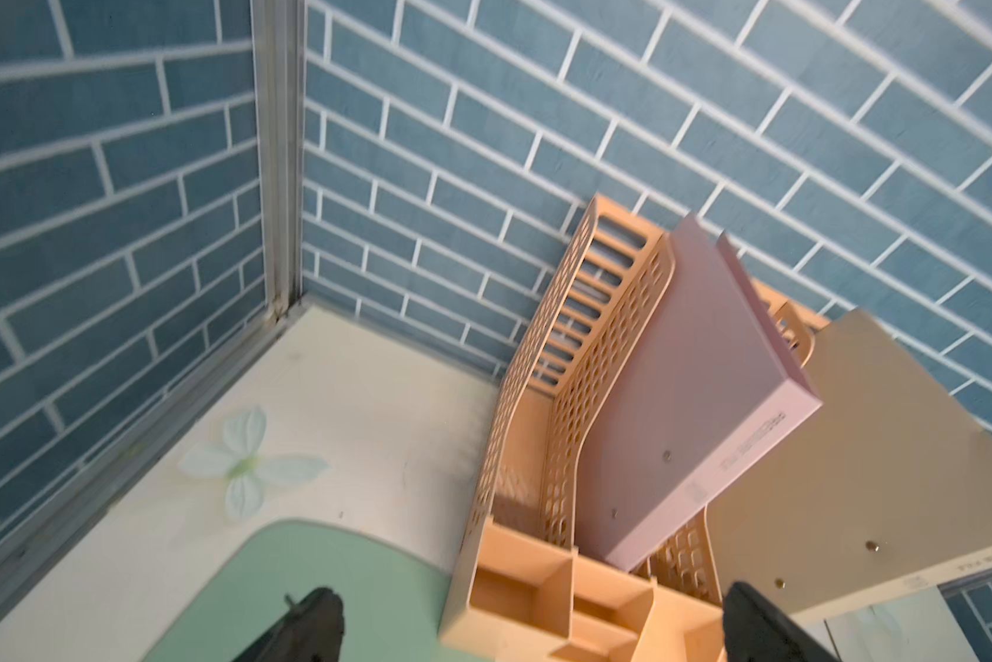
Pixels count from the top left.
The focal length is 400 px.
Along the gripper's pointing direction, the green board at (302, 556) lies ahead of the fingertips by 173mm.
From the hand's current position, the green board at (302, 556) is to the left.
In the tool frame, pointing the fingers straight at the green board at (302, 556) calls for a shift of 207mm left and 222mm down.
